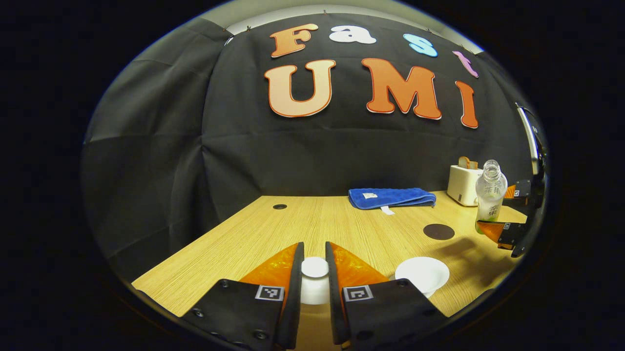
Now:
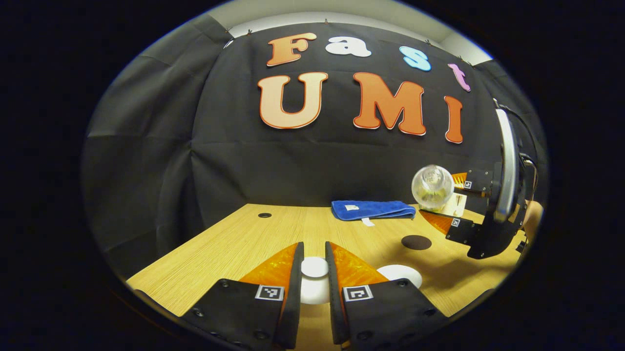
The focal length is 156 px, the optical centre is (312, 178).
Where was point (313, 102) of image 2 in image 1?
[323, 89]
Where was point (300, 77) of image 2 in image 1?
[307, 65]
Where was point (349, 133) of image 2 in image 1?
[363, 118]
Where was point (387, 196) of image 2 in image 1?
[407, 182]
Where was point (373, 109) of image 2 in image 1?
[386, 94]
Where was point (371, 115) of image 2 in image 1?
[384, 100]
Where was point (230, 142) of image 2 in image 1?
[241, 134]
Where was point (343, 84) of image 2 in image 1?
[353, 70]
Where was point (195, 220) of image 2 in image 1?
[209, 215]
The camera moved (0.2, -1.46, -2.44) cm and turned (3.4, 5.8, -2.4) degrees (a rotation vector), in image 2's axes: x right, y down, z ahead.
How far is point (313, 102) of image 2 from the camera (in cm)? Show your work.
In image 1: (323, 89)
Lens distortion: too large to triangulate
Depth by eye ≈ 59.7 cm
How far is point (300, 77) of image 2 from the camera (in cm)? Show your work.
In image 1: (307, 65)
Lens distortion: too large to triangulate
Depth by eye ≈ 56.2 cm
